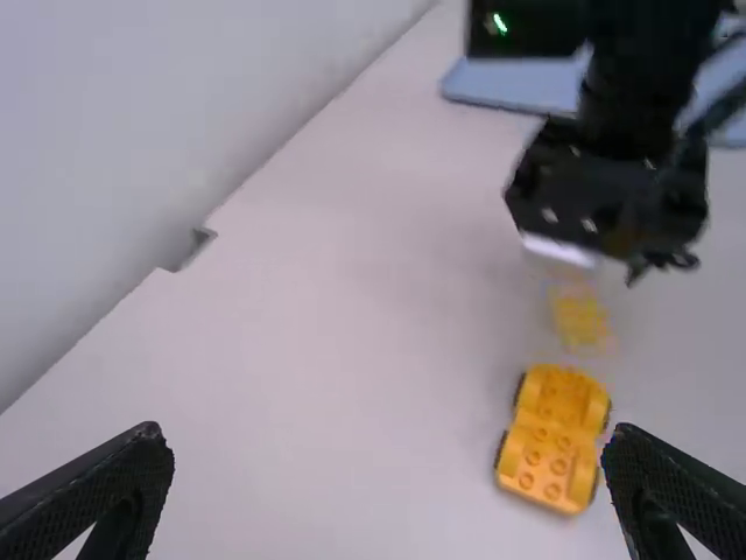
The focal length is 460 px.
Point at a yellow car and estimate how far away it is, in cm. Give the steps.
Location: (548, 455)
Endpoints: (537, 502), (578, 369)
Apparent size = sqrt((578 - 537)**2 + (502 - 369)**2) = 139 px
Real size ~ 9.6 cm
Depth = focal length * real size / apparent size = 460 * 9.6 / 139 = 31.8 cm
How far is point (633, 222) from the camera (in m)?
0.229
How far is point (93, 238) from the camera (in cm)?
43.5
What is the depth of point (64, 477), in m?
0.068
